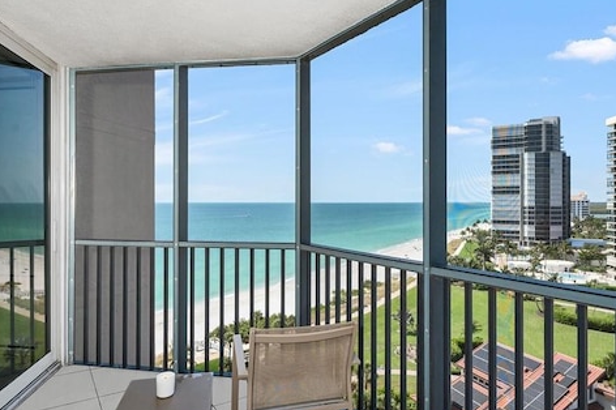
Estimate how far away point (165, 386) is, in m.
1.93
